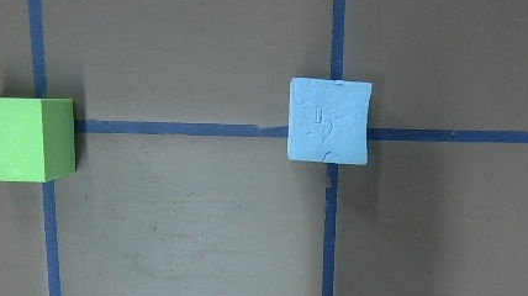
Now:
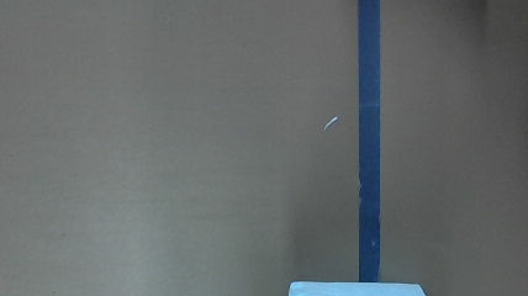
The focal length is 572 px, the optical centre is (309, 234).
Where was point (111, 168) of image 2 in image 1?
[189, 9]
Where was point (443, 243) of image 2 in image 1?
[379, 64]
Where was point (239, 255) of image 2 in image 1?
[262, 66]
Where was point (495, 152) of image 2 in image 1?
[410, 10]
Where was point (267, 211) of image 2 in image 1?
[279, 39]
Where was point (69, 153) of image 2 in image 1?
out of view
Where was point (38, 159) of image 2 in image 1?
[146, 1]
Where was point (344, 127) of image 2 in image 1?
out of view
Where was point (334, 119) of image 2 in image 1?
out of view
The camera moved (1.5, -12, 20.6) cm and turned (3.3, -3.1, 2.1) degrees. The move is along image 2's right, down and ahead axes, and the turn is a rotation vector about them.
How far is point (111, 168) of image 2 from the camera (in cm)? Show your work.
In image 1: (189, 9)
Lens distortion: small
Corrected for the turn = (189, 9) rotated by (-3.3, 3.1, -2.1) degrees = (216, 52)
Disparity in y = 52 - 168 = -116 px
Pixels from centre = 52 - 234 = -182 px
Depth = (focal length · move down - pixels from centre · move ahead) / disparity = (572 · (-12) - (-182) · 20.6) / (-116) = (-6864 - (-3749.2)) / (-116) = -3114.8 / (-116) = 26.9 cm
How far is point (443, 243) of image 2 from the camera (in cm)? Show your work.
In image 1: (379, 64)
Lens distortion: small
Corrected for the turn = (379, 64) rotated by (-3.3, 3.1, -2.1) degrees = (404, 95)
Disparity in y = 95 - 243 = -148 px
Pixels from centre = 95 - 234 = -139 px
Depth = (focal length · move down - pixels from centre · move ahead) / disparity = (572 · (-12) - (-139) · 20.6) / (-148) = (-6864 - (-2863.4)) / (-148) = -4000.6 / (-148) = 27.0 cm
